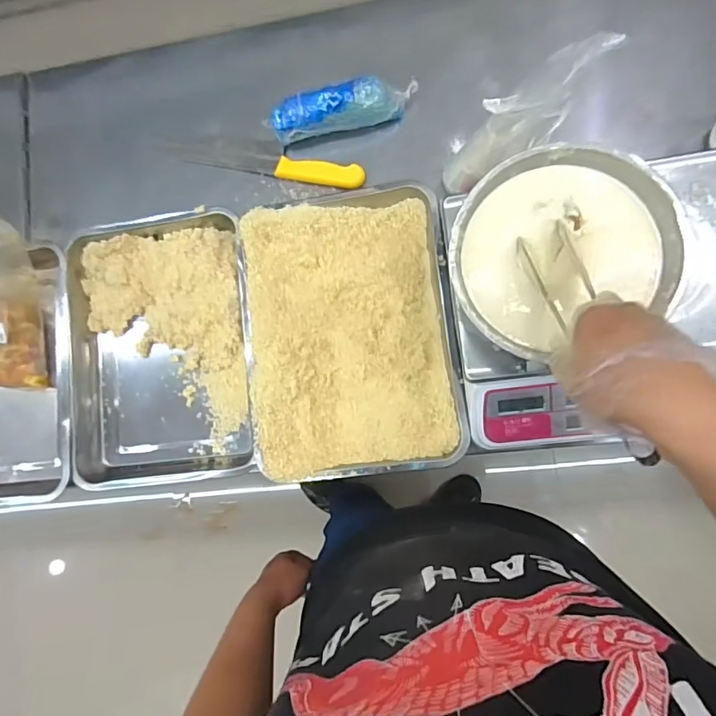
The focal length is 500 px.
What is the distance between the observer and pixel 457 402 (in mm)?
647

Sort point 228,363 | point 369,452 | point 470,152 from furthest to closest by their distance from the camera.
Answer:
point 228,363
point 369,452
point 470,152

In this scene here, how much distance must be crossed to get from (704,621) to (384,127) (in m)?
1.345

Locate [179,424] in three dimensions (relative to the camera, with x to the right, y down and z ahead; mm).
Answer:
(-269, 101, 747)

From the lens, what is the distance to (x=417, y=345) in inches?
26.42

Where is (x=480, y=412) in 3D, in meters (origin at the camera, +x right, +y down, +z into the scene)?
(0.151, 0.067, 0.613)

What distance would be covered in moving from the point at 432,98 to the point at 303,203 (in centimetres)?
24.7

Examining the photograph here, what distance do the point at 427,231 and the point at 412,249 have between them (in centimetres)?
3.2

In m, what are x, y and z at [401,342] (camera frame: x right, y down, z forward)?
(0.059, -0.021, 0.675)

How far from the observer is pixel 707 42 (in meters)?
0.635

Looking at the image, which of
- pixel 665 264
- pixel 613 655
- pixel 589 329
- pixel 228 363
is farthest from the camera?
pixel 228 363

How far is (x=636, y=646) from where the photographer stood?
0.829 ft

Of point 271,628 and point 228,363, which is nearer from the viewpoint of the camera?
point 271,628

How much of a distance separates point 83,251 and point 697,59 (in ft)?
2.941

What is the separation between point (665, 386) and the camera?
337mm

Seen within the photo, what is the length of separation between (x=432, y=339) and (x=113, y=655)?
1.991m

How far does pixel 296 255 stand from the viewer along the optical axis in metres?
0.713

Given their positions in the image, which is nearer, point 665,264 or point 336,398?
point 665,264

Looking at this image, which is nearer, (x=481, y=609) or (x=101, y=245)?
(x=481, y=609)

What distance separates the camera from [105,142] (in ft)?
2.494

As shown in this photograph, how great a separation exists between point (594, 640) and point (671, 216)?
42.7 cm

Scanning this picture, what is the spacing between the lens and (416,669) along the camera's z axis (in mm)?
288

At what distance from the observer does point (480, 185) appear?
533 mm
